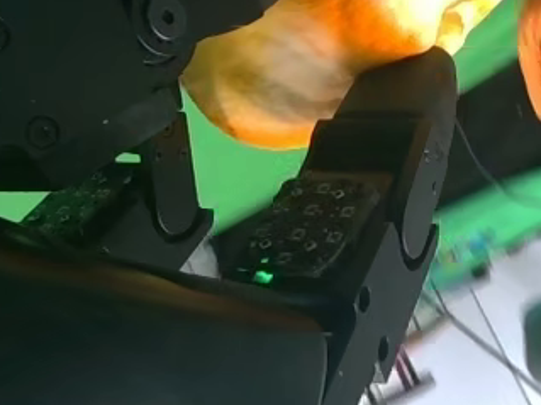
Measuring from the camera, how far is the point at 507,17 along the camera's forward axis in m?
0.377

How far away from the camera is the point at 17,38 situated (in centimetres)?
9.7

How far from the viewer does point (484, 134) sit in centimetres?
72.5

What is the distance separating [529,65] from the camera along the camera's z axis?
25.2cm

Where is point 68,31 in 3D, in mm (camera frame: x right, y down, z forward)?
(-31, -26, 102)

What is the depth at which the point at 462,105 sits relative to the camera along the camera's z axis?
0.734m

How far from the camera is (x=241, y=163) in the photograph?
0.413 metres

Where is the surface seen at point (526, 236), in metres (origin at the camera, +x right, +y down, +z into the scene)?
(0.390, 0.052, 0.977)

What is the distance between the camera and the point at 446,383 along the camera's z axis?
166.9 cm

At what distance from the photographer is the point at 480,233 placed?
782 millimetres

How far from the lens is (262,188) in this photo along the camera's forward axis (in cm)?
47.3
